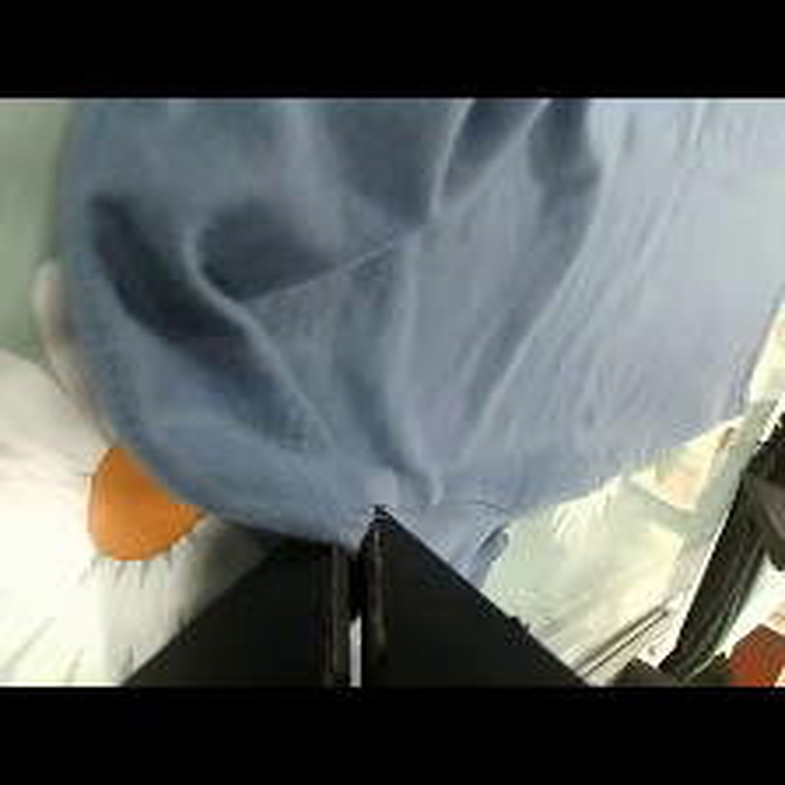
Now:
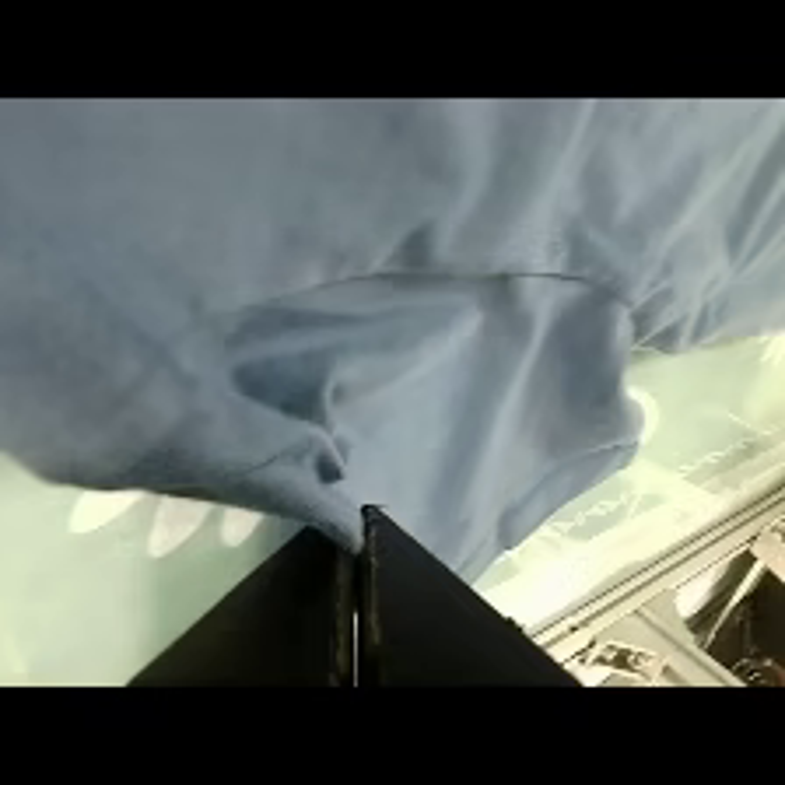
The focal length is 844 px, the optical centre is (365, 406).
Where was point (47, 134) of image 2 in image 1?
out of view
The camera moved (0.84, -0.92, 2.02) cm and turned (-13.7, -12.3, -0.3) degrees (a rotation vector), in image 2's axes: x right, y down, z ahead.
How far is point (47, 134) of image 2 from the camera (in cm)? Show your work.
Match in image 1: out of view, so can't triangulate
Depth ≈ 11.9 cm
